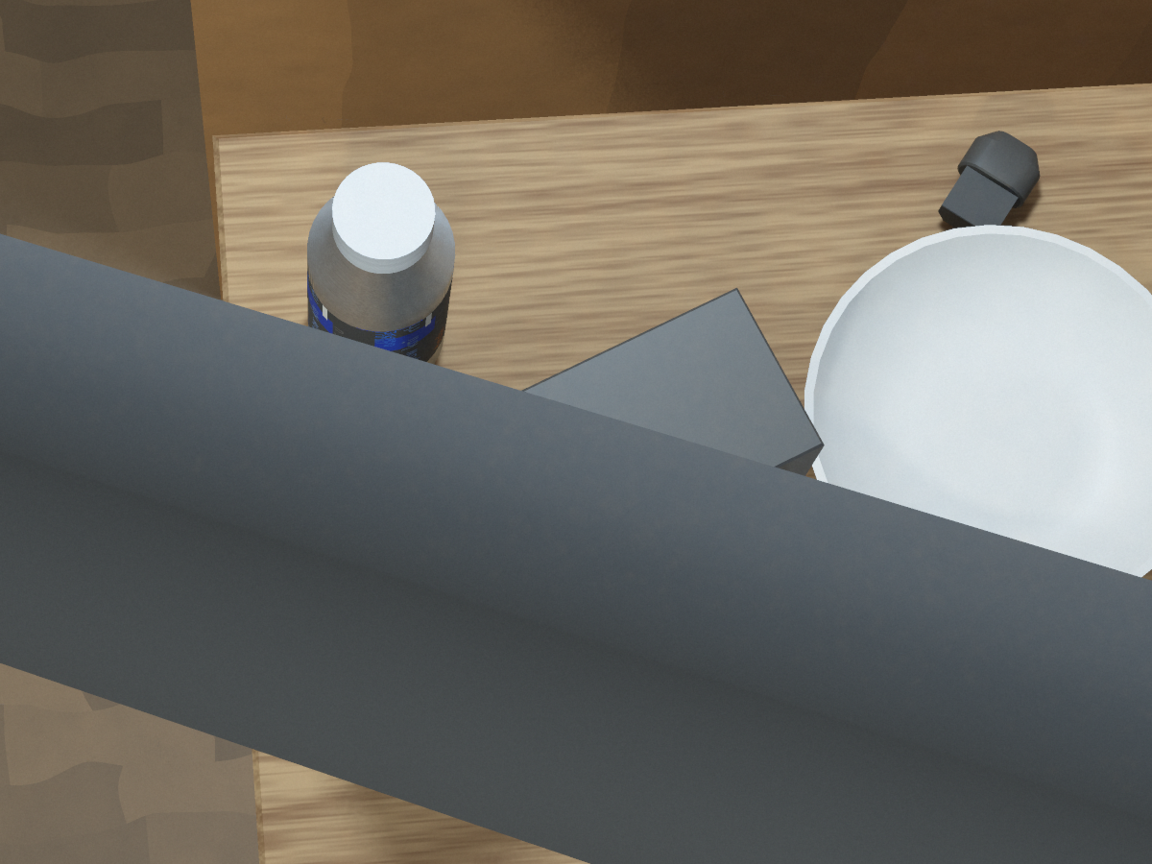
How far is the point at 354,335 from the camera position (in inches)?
35.47

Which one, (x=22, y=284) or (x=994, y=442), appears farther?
(x=994, y=442)

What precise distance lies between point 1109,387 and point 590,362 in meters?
0.204

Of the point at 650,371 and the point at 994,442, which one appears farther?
the point at 994,442

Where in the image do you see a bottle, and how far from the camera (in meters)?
(382, 263), 0.855 meters

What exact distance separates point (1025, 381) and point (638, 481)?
0.528 meters

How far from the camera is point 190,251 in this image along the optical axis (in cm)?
181.2

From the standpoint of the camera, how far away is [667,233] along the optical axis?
98.2 centimetres

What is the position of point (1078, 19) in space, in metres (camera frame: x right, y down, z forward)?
(0.257, -0.211, 1.499)

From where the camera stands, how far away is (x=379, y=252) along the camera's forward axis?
85.2 centimetres

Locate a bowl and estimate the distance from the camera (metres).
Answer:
[996,391], 0.972 metres

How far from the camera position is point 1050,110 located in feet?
3.299

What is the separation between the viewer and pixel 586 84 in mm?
1521

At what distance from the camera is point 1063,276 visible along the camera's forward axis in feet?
3.185

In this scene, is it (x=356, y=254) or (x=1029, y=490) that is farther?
(x=1029, y=490)

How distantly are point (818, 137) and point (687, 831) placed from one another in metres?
0.568

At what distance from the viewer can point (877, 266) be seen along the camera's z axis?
3.141 ft

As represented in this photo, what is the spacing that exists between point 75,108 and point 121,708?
382 millimetres

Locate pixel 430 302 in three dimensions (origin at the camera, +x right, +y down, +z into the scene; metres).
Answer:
(-0.044, -0.039, 0.885)
